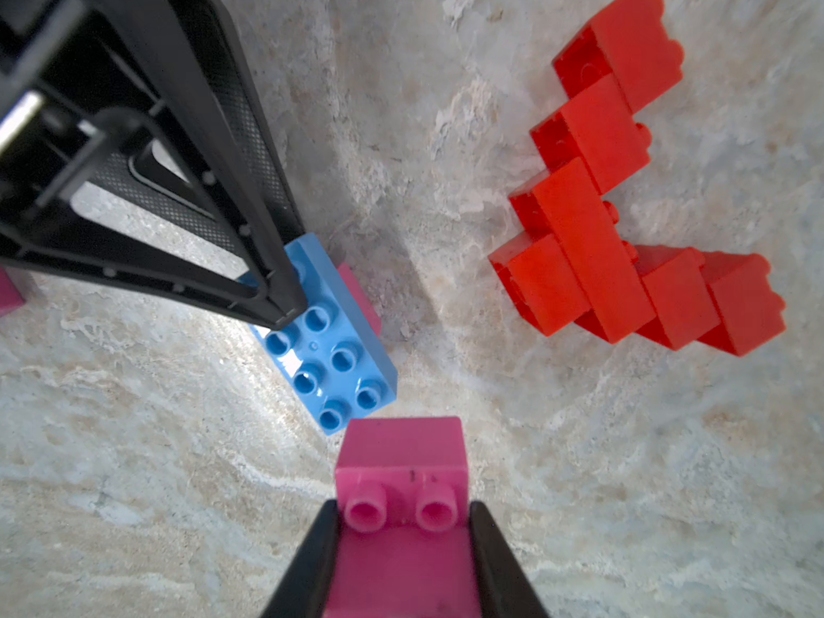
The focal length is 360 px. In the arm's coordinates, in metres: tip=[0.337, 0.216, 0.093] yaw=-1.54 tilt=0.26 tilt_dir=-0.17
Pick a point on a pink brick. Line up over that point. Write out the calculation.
Pink brick: at (402, 454)
Where the gripper would land: (415, 520)
Error right in the image ≈ -0.003 m
Error up in the image ≈ 0.019 m
Image right, in the arm's axes = (cos(yaw), sin(yaw)) = (cos(-1.54), sin(-1.54)) = (0.031, -1.000)
Image up, in the arm's axes = (-sin(yaw), cos(yaw)) = (1.000, 0.031)
Move = error right × image right + error up × image up = -0.003 × (0.031, -1.000) + 0.019 × (1.000, 0.031) = (0.019, 0.004) m
Target = tip + move = (0.337, 0.216) + (0.019, 0.004) = (0.356, 0.220) m
Length of the move = √(0.019² + 0.004²) = 0.019 m
Lined up to begin with (within 0.02 m)? 0.019 < 0.02, so yes
